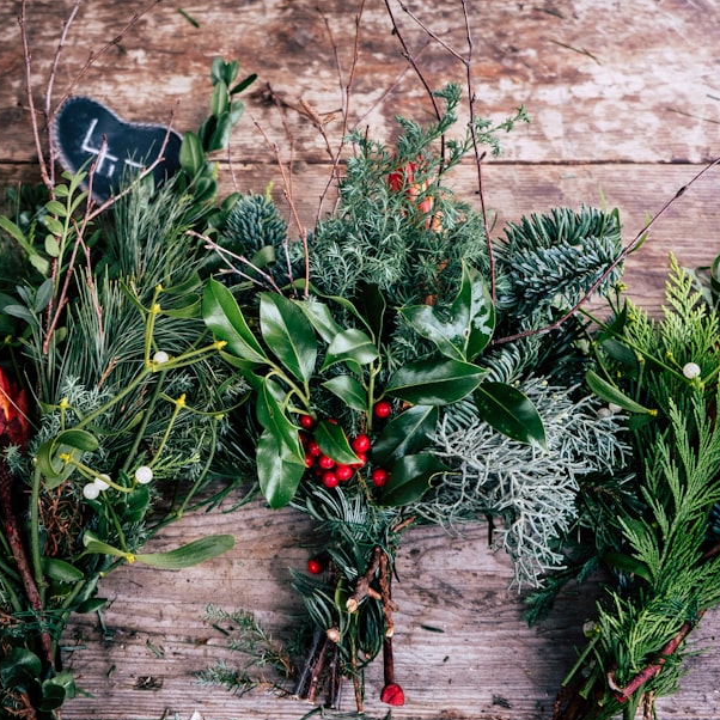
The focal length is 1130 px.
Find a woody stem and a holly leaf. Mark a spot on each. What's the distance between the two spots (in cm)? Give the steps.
Woody stem: pixel (20, 555), depth ≈ 68.7 cm
Holly leaf: pixel (434, 382), depth ≈ 63.9 cm
Gap across the image ≈ 26.6 cm
Depth gap = 68.7 − 63.9 = 4.8 cm
Straight-line distance = √(gap across the image² + depth gap²) = √(26.6² + 4.8²) = 27.0 cm
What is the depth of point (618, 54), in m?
0.861
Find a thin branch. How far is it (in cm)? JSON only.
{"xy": [630, 245], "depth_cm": 67.5}
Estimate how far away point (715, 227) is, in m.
0.820
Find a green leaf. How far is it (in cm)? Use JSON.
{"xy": [189, 553], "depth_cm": 67.3}
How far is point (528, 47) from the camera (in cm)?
86.5
